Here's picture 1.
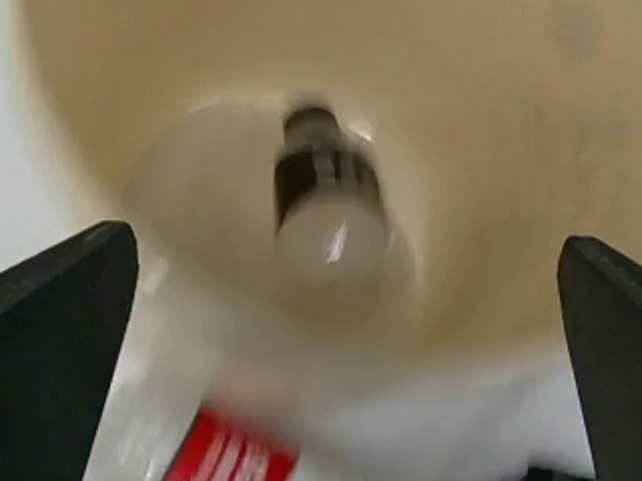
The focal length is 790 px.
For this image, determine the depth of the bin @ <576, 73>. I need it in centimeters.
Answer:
32.7 cm
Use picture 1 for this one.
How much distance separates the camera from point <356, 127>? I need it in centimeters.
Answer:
47.0 cm
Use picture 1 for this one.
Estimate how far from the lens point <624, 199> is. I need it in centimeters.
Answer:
29.0 cm
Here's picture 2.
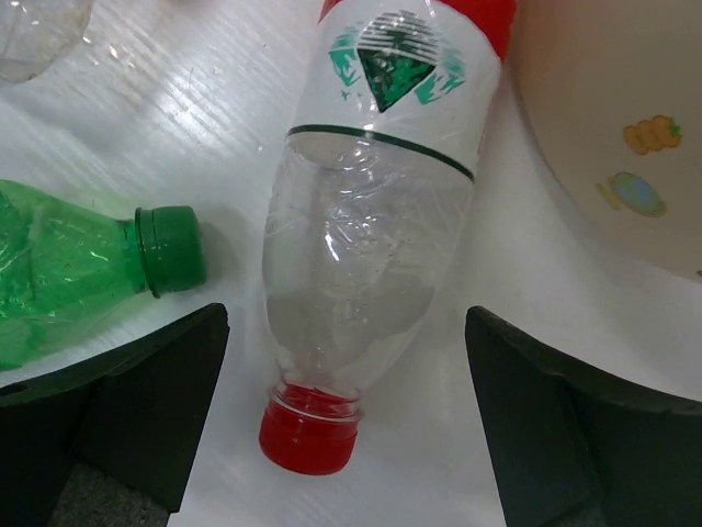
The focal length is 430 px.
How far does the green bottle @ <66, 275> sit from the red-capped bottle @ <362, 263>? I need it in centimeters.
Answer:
9.3 cm
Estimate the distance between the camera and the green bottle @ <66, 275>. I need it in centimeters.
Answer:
13.3 cm
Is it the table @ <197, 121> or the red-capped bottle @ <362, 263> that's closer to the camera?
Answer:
the red-capped bottle
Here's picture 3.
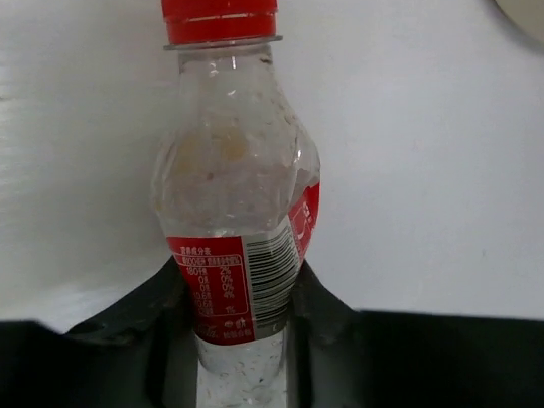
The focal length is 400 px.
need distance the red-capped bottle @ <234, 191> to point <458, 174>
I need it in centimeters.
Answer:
17.8 cm
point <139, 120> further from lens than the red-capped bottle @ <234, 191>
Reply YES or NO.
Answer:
YES
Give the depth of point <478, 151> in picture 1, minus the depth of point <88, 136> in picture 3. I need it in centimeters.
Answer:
28.2 cm
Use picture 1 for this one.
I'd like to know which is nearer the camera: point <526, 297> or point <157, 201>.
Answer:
point <526, 297>
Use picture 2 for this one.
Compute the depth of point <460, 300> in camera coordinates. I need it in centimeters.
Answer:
18.0 cm
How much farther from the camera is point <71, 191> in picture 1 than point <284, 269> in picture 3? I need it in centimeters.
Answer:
9.3 cm
